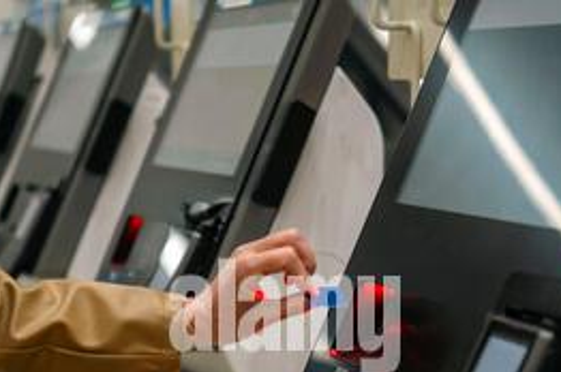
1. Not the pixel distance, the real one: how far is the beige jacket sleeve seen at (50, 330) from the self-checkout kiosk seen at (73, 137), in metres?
About 1.12 metres, straight-line.
